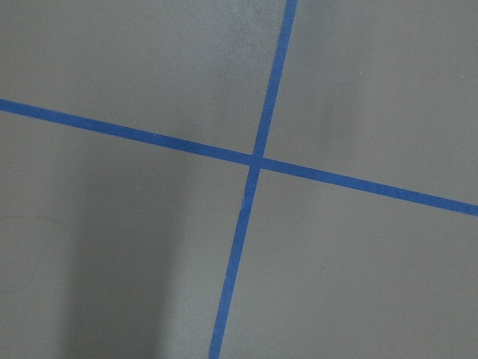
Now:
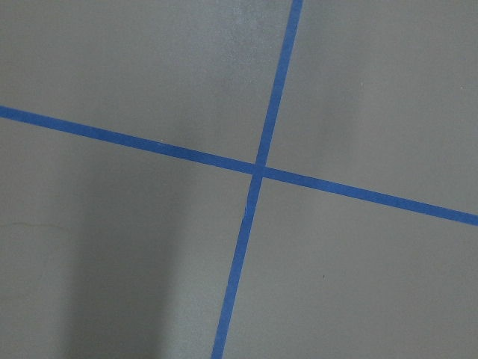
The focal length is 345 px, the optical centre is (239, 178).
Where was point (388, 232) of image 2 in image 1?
[388, 224]
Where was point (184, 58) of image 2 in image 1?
[180, 48]
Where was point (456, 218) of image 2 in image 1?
[457, 209]
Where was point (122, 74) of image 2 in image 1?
[117, 64]
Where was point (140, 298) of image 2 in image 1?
[137, 292]
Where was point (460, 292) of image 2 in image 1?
[461, 284]
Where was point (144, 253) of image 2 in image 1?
[141, 246]
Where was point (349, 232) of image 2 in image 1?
[348, 224]
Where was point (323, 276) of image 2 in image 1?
[323, 268]
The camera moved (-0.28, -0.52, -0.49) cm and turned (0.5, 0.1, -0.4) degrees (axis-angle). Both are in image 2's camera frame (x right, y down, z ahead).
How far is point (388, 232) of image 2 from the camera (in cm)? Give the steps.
Match in image 1: (388, 224)
Lens distortion: small
With the camera's turn undone = (388, 224) rotated by (-0.5, -0.1, 0.4) degrees = (387, 228)
Parallax in y = 228 - 232 = -4 px, too small to triangulate
Depth ≈ 33.5 cm
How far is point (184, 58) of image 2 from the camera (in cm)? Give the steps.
Match in image 1: (180, 48)
Lens distortion: small
With the camera's turn undone = (180, 48) rotated by (-0.5, -0.1, 0.4) degrees = (180, 51)
Parallax in y = 51 - 58 = -7 px, too small to triangulate
Depth ≈ 32.1 cm
